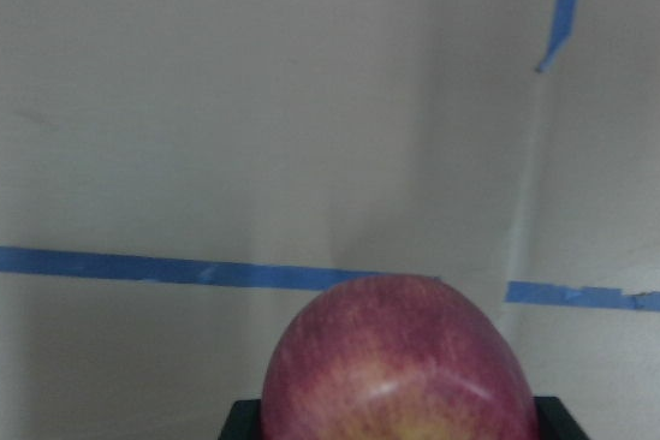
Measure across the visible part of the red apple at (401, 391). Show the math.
Physical span ≈ 7.1 cm
Opposite edges: (263, 391), (529, 391)
Apparent span = 529 − 263 = 266 px
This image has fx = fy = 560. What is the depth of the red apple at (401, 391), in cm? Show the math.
Depth = focal length × physical span ÷ apparent span = 560 × 7.1 ÷ 266 = 14.9 cm
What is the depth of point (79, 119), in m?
0.215
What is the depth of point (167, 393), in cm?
23.4
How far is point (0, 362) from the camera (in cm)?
22.1
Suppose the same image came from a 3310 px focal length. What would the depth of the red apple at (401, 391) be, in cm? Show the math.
Depth = focal length × physical span ÷ apparent span = 3310 × 7.1 ÷ 266 = 88.3 cm
